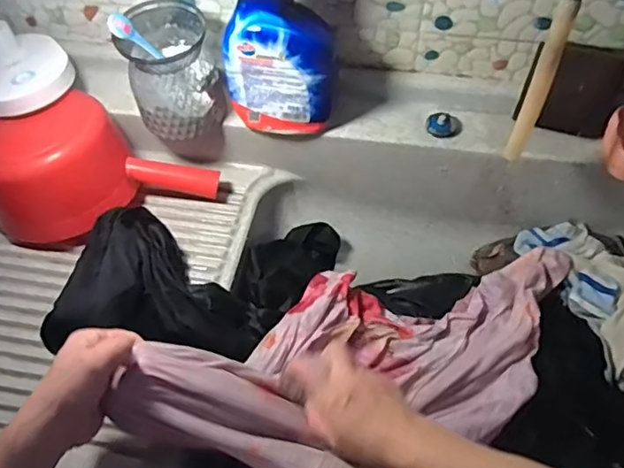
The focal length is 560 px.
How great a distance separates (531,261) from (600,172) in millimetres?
129

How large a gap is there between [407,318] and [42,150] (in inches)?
18.06

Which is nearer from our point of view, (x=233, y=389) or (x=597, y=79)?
(x=233, y=389)

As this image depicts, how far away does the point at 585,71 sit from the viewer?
639 millimetres

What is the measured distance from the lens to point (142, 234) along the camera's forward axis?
2.014ft

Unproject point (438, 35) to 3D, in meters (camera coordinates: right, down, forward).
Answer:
(0.146, -0.226, 0.663)

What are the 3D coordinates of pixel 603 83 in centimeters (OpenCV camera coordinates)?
(32.8, -16.7, 64.4)

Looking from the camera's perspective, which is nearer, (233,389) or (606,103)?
(233,389)

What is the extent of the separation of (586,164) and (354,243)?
12.95 inches

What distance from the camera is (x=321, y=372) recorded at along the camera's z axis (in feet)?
1.792

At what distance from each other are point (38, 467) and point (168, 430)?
10.5 cm

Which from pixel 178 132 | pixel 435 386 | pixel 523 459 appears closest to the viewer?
pixel 523 459

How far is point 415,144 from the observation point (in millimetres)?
694

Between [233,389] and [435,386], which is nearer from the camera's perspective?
[233,389]

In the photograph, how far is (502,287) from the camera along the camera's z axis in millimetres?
702

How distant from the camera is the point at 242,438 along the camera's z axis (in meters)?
0.496

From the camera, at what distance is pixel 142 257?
59.2 cm

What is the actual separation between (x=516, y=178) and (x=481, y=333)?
0.196m

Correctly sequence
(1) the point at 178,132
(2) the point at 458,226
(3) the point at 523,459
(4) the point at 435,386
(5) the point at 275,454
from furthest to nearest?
(2) the point at 458,226 > (1) the point at 178,132 > (4) the point at 435,386 > (5) the point at 275,454 > (3) the point at 523,459

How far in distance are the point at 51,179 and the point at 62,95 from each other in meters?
0.121

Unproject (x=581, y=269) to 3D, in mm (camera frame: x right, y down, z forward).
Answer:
(334, 45, 690)

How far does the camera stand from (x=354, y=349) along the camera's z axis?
64.9 centimetres

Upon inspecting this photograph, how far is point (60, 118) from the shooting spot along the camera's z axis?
0.656m
